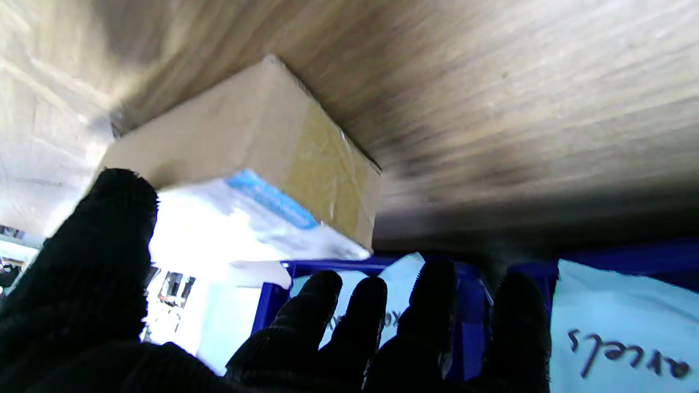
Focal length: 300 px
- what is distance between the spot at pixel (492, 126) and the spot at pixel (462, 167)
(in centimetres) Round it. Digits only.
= 3
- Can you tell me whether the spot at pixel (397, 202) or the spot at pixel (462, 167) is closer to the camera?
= spot at pixel (462, 167)
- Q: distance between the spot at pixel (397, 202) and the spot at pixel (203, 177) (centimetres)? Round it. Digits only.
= 12
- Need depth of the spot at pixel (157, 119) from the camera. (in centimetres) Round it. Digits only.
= 13
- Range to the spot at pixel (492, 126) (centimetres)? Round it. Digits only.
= 11
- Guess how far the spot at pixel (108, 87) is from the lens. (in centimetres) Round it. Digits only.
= 12
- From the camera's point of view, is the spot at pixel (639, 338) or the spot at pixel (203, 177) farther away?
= spot at pixel (639, 338)
